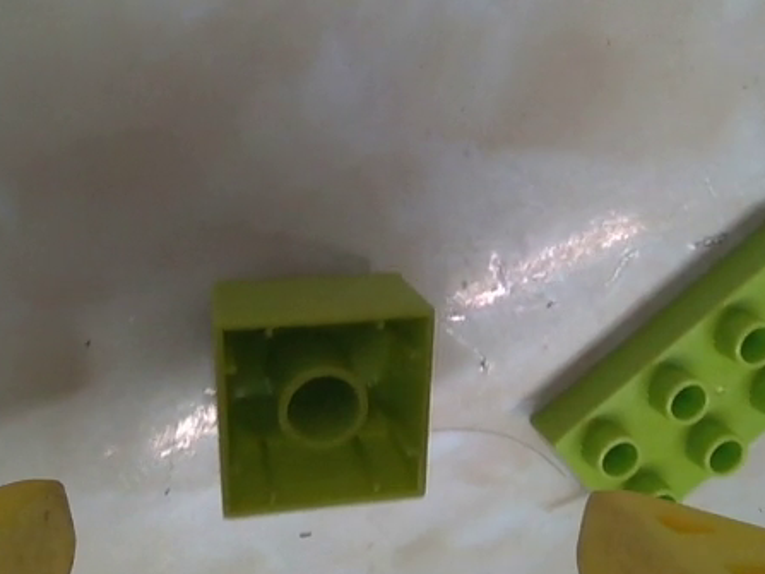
**How close are the fingertips to the small lime green lego at [326, 417], distance-wise? (Unit: m) Just the number.**
0.016

